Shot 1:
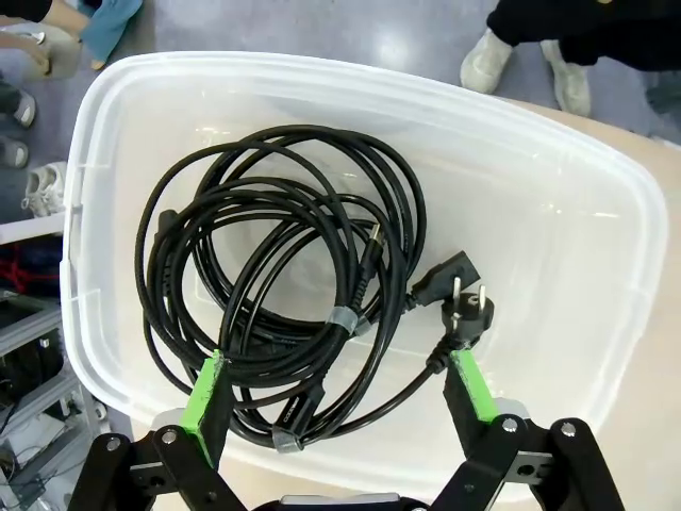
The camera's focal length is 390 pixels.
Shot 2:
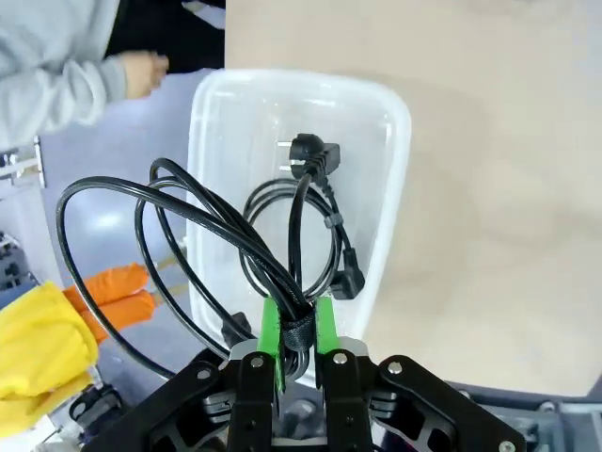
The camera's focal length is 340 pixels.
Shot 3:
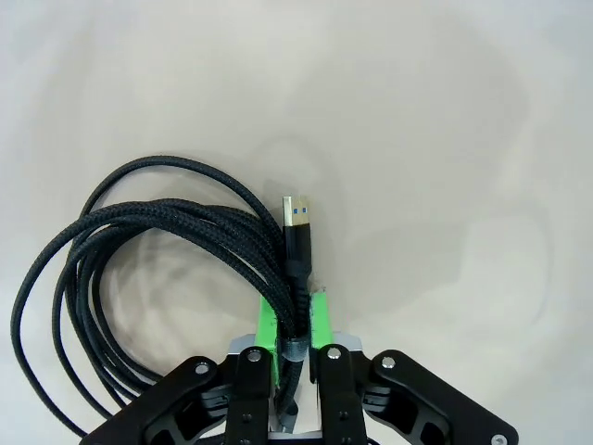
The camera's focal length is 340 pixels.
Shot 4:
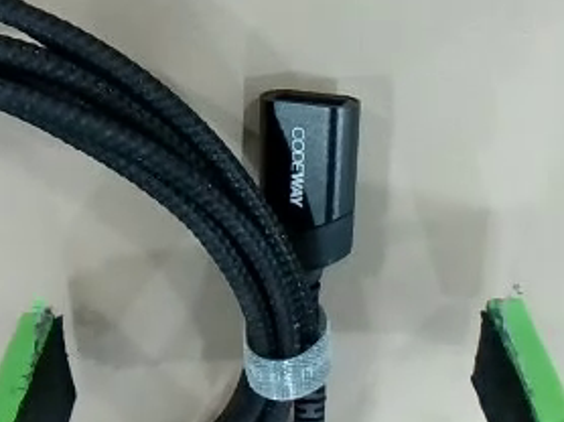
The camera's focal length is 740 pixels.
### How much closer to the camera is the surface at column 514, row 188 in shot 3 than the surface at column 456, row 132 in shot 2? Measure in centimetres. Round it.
18 centimeters.

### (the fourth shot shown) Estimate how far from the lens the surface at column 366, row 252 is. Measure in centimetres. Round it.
~15 centimeters.

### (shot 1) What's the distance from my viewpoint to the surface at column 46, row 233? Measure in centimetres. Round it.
~109 centimeters.

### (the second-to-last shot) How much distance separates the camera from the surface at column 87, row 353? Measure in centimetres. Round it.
~15 centimeters.

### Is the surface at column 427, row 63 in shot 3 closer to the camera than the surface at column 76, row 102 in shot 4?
No.

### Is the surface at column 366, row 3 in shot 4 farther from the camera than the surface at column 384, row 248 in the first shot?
No.

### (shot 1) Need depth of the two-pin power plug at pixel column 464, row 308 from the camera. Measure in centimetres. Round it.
~24 centimeters.

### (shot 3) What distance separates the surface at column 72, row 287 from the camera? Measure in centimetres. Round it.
~15 centimeters.

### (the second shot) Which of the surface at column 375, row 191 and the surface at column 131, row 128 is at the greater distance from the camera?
The surface at column 131, row 128.

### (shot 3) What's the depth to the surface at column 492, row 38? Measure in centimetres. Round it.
~13 centimeters.

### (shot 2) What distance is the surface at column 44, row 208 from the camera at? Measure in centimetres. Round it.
~246 centimeters.

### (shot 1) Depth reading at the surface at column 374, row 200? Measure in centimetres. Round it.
~27 centimeters.

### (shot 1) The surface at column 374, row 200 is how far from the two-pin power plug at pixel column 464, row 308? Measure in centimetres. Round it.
~10 centimeters.

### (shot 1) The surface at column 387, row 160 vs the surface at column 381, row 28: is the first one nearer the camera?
Yes.

